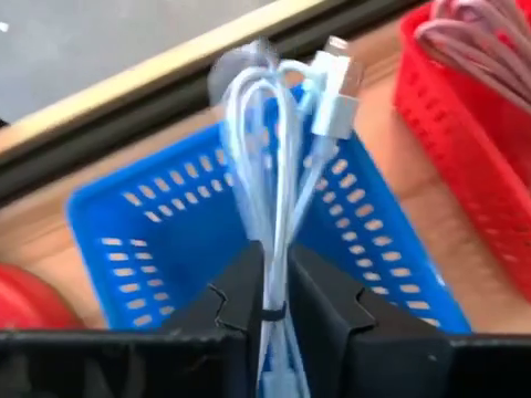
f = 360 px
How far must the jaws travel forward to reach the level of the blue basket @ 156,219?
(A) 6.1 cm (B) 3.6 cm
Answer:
(A)
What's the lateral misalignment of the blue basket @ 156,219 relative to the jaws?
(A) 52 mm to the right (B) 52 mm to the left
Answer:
(B)
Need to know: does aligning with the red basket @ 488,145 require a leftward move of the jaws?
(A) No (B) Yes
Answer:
(A)
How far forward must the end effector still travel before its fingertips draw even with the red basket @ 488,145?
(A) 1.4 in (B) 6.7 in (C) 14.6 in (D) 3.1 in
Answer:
(A)
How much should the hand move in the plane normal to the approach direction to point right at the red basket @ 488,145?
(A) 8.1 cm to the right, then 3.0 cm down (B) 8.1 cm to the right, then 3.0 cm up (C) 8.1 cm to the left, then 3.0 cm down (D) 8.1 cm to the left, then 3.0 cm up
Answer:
(B)
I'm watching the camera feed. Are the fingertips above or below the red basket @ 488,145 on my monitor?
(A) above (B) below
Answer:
(B)
